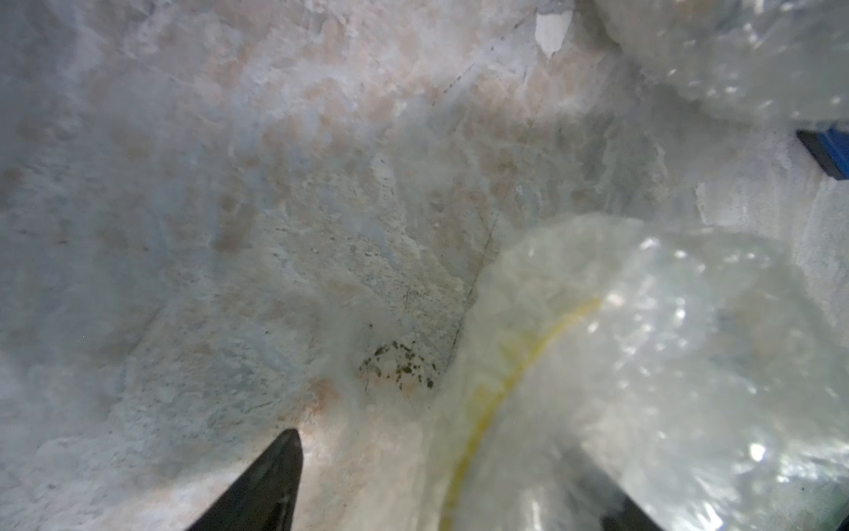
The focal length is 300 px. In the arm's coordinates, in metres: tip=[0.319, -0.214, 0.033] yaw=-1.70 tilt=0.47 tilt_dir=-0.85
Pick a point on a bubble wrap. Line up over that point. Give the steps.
Bubble wrap: at (756, 58)
Where the gripper would land: (400, 396)
Error right in the image ≈ 0.076 m
Error up in the image ≈ 0.101 m
Image right, in the arm's axes = (cos(yaw), sin(yaw)) = (cos(-1.70), sin(-1.70)) = (-0.129, -0.992)
Image up, in the arm's axes = (-sin(yaw), cos(yaw)) = (0.992, -0.129)
Move = error right × image right + error up × image up = 0.076 × (-0.129, -0.992) + 0.101 × (0.992, -0.129) = (0.090, -0.088) m
Target = tip + move = (0.319, -0.214) + (0.090, -0.088) = (0.409, -0.302) m
Length of the move = √(0.090² + (-0.088)²) = 0.126 m
Lined up before moving (within 0.02 m)? 0.126 ≥ 0.02, so no
